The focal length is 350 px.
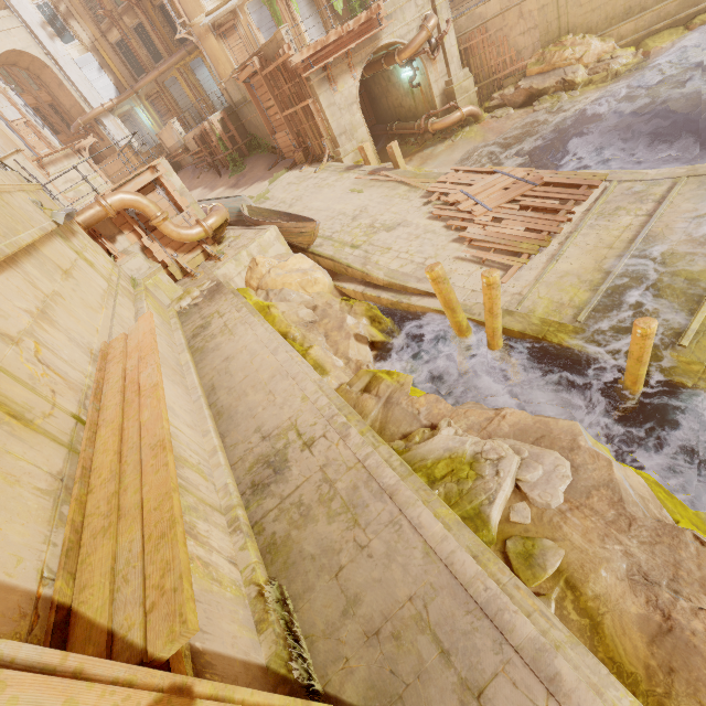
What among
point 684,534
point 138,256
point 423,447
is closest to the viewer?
point 684,534

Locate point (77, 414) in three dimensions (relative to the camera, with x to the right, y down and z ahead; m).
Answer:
(-2.64, 0.59, 3.39)

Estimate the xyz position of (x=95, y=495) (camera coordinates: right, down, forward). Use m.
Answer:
(-1.82, 1.01, 2.49)

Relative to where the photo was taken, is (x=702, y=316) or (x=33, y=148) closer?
(x=702, y=316)

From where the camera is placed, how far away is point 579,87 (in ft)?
55.6

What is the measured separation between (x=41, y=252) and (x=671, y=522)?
9213 millimetres

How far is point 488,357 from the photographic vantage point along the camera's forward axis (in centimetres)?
839

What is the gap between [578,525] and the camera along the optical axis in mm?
3885

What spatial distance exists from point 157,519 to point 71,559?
605mm

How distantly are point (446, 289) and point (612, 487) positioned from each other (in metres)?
4.63

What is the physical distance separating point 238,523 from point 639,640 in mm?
3863

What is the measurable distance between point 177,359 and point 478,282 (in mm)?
7532

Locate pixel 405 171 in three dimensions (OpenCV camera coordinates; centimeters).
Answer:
(224, -776, 1509)

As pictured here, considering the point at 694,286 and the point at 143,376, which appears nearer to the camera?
the point at 143,376

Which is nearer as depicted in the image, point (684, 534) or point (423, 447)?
point (684, 534)

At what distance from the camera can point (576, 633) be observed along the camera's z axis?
129 inches

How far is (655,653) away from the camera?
298cm

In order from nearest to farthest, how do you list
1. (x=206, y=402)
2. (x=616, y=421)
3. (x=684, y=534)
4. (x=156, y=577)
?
1. (x=156, y=577)
2. (x=684, y=534)
3. (x=206, y=402)
4. (x=616, y=421)

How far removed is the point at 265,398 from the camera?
5.53 meters

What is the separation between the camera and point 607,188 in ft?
32.9

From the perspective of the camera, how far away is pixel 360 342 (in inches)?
374

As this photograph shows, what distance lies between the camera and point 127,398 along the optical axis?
3.45m

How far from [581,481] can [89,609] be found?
4.76 meters
